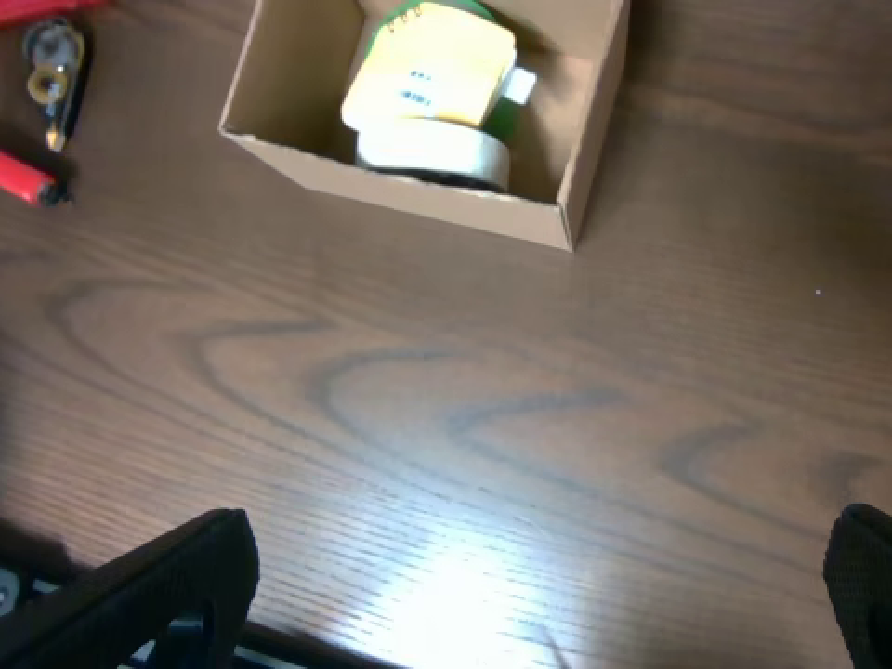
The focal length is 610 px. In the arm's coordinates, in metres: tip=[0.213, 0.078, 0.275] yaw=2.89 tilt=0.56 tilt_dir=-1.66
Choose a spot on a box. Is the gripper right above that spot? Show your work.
Box: pixel (309, 34)
Where the gripper would land: (586, 445)
Offset right in the picture: about -0.164 m
Offset up in the picture: about 0.247 m
Picture right, in the arm's axes = (cos(yaw), sin(yaw)) = (cos(2.89), sin(2.89)) = (-0.969, 0.249)
Picture up, in the arm's axes = (-sin(yaw), cos(yaw)) = (-0.249, -0.969)
Move = offset right * picture right + offset up * picture up = -0.164 * (-0.969, 0.249) + 0.247 * (-0.249, -0.969) = (0.097, -0.280) m
Target = tip + move = (0.213, 0.078) + (0.097, -0.280) = (0.310, -0.202) m
Distance to move = sqrt(0.097^2 + (-0.280)^2) = 0.296 m
Lined up (within 0.02 m)? 0.296 >= 0.02, so no
